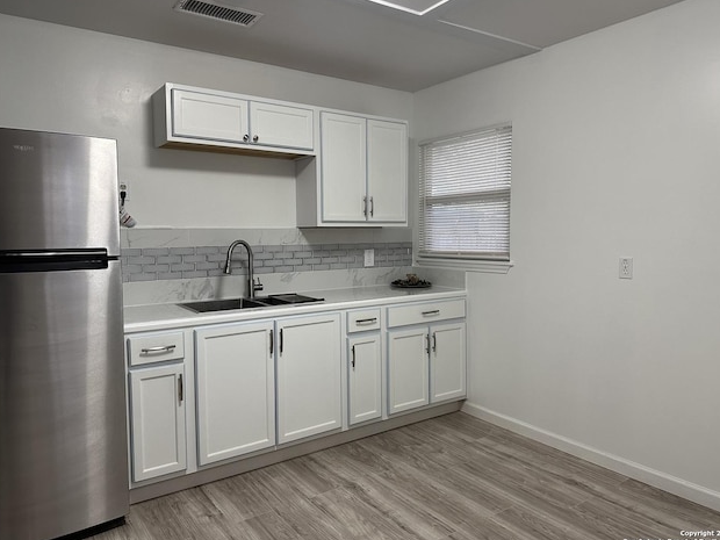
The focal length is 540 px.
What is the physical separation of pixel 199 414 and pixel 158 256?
3.26 ft

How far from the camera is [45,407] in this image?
7.18 feet

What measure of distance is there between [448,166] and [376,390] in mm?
1741

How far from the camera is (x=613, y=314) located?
9.72ft

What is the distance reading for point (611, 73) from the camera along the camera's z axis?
9.59 ft

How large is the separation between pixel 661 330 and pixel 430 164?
209 centimetres

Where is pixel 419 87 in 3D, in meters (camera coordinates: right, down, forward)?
(0.46, -1.41, 4.14)

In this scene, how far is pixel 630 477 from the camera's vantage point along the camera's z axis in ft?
9.49

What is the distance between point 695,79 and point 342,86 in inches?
88.1

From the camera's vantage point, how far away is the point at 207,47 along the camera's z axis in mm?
3202

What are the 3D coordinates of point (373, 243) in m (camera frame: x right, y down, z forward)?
(0.10, -0.21, 4.14)

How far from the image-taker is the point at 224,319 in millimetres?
2803

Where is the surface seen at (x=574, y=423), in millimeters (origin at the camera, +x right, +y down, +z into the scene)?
(1279, 915, 3196)

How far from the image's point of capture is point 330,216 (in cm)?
353

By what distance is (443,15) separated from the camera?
8.98 feet

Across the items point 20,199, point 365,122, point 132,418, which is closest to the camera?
point 20,199

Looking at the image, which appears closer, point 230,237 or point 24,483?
point 24,483

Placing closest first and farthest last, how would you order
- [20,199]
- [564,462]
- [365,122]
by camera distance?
1. [20,199]
2. [564,462]
3. [365,122]

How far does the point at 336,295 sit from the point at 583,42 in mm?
2126

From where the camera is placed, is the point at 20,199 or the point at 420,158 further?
the point at 420,158

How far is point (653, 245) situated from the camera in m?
2.77

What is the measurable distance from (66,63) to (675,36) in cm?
315

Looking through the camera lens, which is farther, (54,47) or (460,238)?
(460,238)
